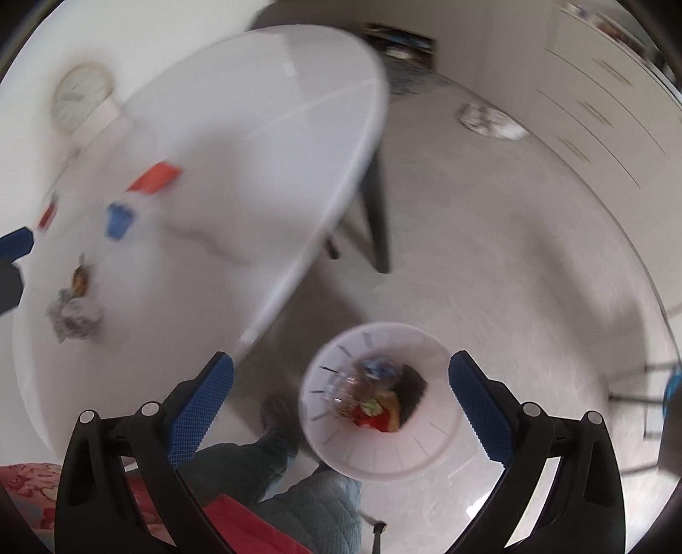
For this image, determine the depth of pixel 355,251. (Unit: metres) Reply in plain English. That's 1.021 meters.
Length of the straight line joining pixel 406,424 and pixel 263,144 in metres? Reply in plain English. 0.553 meters
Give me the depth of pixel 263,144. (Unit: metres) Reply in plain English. About 0.249 meters from the camera.
